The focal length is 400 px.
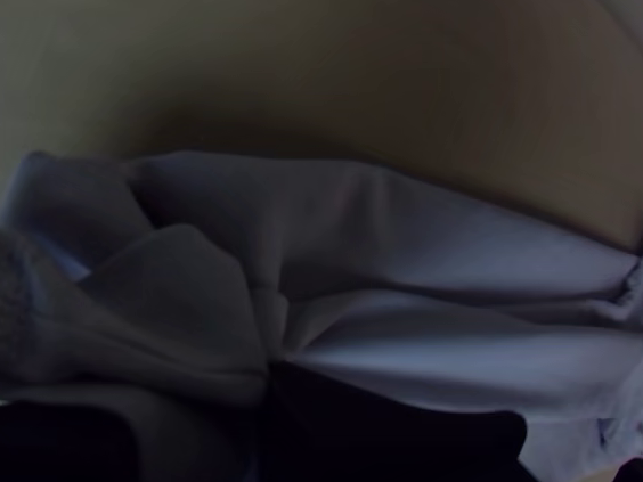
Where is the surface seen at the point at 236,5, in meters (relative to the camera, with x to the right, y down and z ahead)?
(-0.024, -0.083, 0.119)

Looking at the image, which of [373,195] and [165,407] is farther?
[373,195]

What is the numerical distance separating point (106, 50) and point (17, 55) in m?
0.033

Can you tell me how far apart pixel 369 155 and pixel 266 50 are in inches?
2.01

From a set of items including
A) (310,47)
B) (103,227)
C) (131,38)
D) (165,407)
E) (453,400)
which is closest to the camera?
(165,407)

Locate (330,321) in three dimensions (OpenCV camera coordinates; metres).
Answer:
(0.003, 0.026, 0.125)

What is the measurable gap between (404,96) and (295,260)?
7.8 centimetres

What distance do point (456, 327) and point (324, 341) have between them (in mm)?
56

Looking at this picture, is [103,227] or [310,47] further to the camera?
[310,47]

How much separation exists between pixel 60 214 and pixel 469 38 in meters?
0.180

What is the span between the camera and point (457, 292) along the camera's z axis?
5.85 inches

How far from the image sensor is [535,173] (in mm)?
177

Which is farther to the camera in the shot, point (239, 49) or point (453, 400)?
point (453, 400)

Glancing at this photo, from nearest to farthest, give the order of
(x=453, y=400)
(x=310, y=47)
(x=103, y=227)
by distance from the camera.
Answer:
(x=103, y=227) → (x=310, y=47) → (x=453, y=400)

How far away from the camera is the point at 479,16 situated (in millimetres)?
163

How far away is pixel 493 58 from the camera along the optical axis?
0.544 ft

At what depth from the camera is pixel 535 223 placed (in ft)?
0.533

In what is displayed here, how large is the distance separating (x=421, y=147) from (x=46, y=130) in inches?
5.26

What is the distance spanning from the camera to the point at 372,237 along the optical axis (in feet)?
0.432

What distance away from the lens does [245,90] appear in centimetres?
12.2

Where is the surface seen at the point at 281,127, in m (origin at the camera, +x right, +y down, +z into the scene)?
(-0.012, -0.038, 0.126)

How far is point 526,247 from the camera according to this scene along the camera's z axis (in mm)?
160

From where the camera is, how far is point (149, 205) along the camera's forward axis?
102mm
